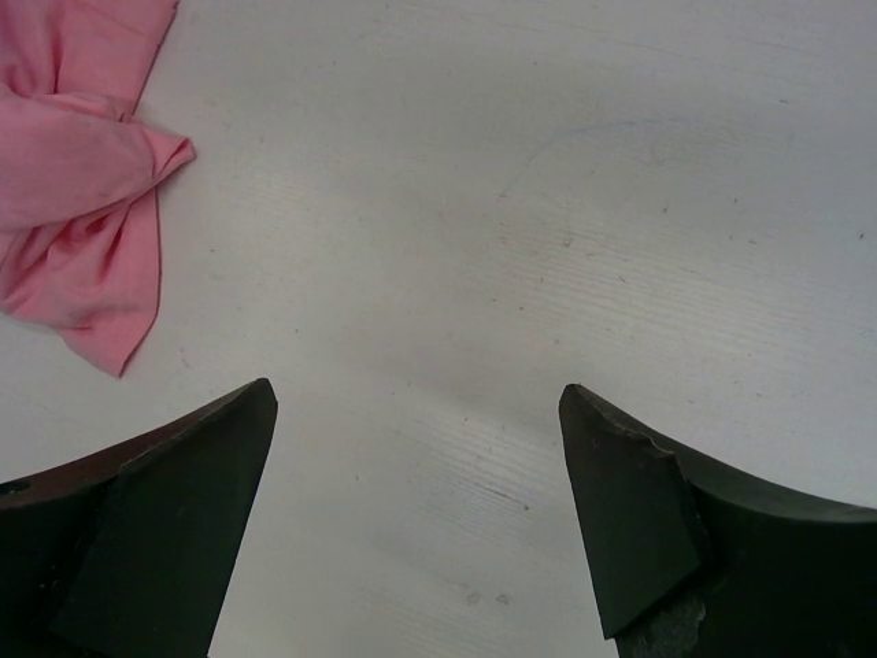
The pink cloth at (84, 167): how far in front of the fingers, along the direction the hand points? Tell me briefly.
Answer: 0.167 m from the fingertips.
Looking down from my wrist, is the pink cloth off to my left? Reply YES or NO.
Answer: YES
